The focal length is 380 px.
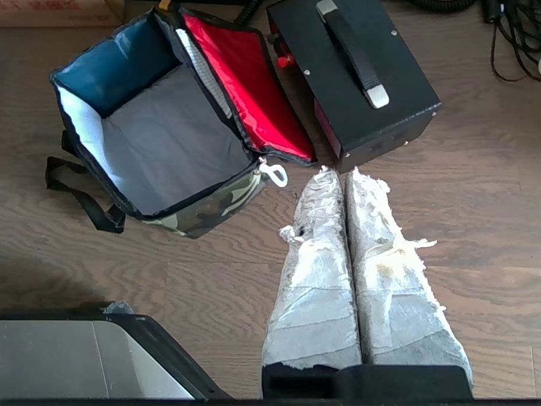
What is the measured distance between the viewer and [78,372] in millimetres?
428

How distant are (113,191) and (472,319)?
1.972ft

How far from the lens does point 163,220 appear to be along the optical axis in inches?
21.25

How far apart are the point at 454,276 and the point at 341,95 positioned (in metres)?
0.361

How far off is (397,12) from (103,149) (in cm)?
60.5

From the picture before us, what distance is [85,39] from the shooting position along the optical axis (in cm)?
80.6

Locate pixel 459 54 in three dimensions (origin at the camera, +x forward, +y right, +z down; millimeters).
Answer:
(706, 363, -287)

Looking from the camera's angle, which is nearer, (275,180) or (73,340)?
(73,340)

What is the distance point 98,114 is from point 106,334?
0.447m

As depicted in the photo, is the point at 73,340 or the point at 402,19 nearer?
the point at 73,340

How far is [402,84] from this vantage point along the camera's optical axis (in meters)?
0.556

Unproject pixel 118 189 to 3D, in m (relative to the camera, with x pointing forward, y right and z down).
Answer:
(0.561, -0.214, -0.019)

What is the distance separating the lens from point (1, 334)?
0.435 m

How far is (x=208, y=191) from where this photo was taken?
533 mm

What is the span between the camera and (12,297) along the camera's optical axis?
28.03 inches

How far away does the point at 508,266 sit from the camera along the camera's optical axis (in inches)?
24.33

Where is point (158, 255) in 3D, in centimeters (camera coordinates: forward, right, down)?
(69.4, -19.7, 9.4)

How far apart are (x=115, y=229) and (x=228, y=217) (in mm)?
195

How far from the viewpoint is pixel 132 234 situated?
2.322 ft

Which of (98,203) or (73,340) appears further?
(98,203)

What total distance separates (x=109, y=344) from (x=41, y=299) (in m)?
0.352
